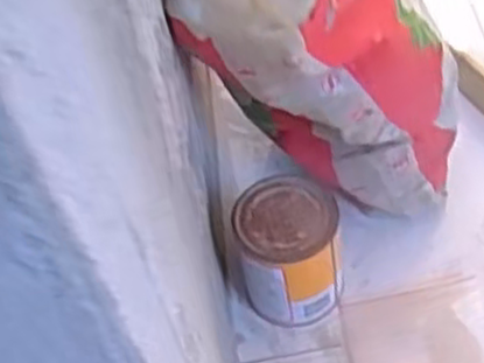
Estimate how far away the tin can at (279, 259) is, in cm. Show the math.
Endpoints: (285, 174), (285, 325)
Actual span: about 12.4 cm
Span in pixels = 325 - 174 = 151 px
Focal length: about 870 px
Distance from the camera = focal length * actual span / span in pixels = 870 * 12.4 / 151 = 71.4 cm
